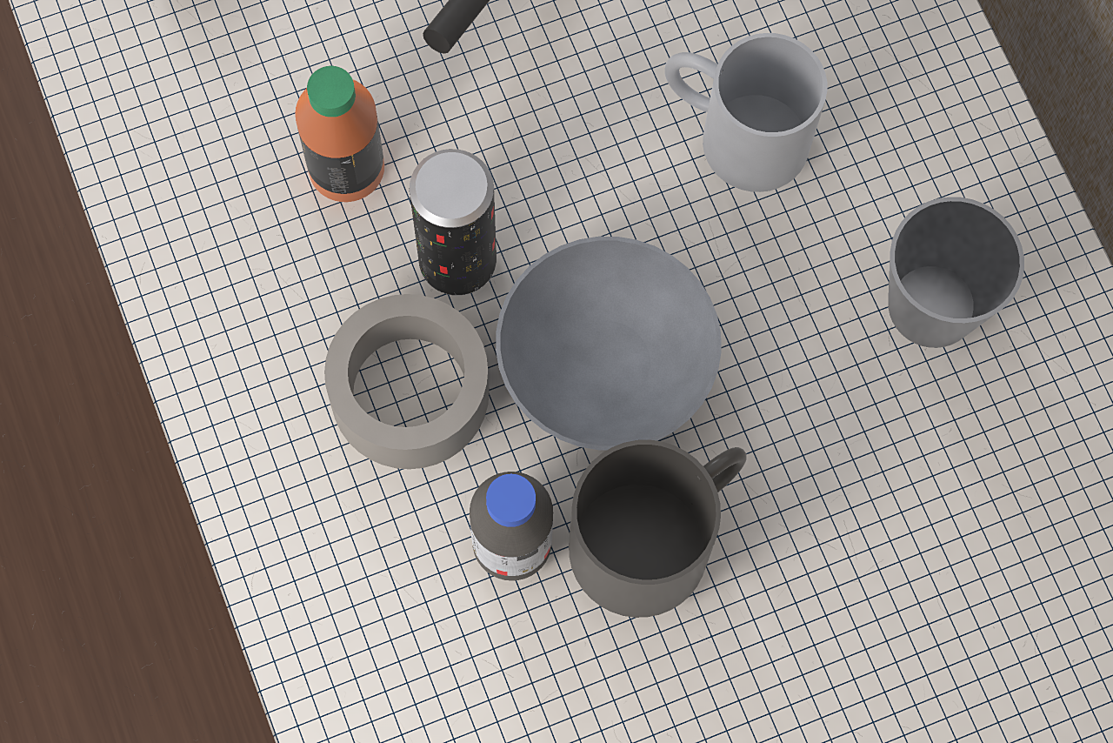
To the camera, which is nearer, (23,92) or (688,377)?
(688,377)

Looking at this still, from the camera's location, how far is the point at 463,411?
140.0 cm

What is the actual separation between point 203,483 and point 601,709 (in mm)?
302

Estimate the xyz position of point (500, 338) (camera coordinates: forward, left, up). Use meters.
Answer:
(1.416, 0.037, 0.022)

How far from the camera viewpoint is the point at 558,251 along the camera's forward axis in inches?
56.48

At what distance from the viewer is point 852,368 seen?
146.3 centimetres

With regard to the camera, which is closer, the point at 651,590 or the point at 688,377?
the point at 651,590

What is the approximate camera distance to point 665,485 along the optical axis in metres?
1.421

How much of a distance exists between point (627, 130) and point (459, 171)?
0.643 feet

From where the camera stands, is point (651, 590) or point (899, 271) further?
point (899, 271)

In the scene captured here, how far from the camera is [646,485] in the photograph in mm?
1432

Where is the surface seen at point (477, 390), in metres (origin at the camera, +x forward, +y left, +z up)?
(1.405, 0.051, -0.012)

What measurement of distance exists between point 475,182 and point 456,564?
0.829ft

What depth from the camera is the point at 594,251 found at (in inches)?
56.94

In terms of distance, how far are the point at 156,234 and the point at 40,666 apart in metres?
0.722

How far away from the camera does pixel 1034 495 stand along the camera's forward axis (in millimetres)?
1438

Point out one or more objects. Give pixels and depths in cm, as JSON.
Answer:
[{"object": "can", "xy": [454, 221], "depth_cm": 134.9}]

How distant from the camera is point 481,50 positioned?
153.2 centimetres
